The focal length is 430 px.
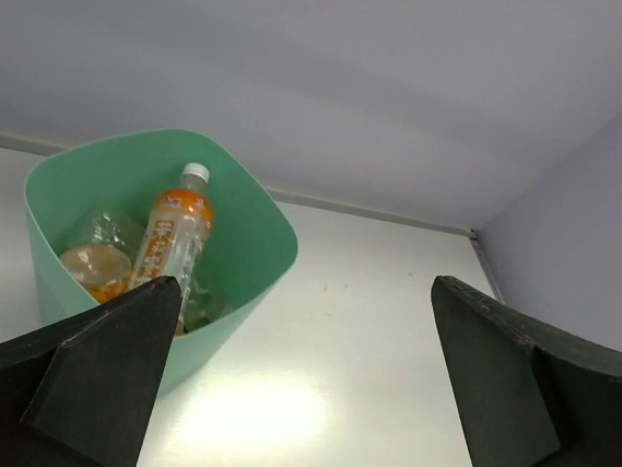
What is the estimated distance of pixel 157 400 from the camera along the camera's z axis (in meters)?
0.53

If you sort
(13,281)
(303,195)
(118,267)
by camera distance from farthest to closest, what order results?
(303,195), (13,281), (118,267)

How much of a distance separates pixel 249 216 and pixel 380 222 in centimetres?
51.4

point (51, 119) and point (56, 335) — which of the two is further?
point (51, 119)

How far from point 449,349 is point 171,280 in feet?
0.31

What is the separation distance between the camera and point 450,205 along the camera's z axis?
3.320 feet

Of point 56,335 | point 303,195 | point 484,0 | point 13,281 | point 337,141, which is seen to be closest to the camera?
point 56,335

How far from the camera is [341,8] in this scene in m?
0.60

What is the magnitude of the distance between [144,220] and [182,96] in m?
0.24

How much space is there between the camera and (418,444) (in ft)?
2.15

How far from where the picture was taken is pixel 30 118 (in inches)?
26.29

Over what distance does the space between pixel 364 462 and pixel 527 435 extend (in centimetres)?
59.5

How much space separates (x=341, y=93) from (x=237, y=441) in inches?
21.64

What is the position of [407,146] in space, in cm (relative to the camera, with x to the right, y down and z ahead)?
(18.9, -17.1, 83.6)

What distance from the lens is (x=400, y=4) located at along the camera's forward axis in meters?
0.61

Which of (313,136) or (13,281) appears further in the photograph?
(313,136)

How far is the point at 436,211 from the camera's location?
3.368 feet

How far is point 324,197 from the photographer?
917 mm

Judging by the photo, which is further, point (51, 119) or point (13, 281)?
point (51, 119)

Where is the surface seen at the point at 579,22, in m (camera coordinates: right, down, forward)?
(0.434, -0.341, 0.676)

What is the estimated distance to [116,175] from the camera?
17.75 inches

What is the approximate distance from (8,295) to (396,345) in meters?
0.58

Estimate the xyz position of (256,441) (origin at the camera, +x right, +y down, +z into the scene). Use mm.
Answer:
(-71, 272, 556)
